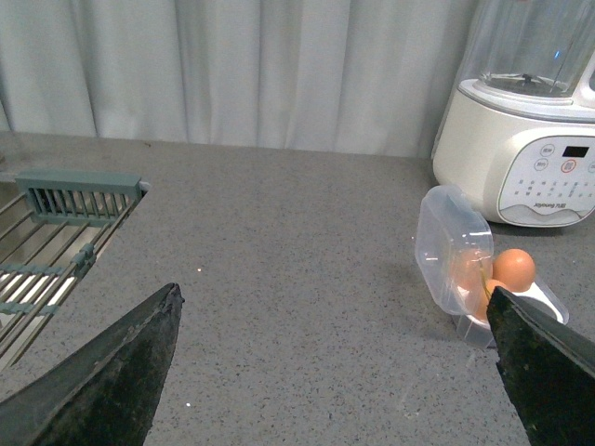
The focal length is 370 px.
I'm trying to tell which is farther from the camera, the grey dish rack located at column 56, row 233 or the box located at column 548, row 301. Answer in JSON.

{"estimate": "grey dish rack"}

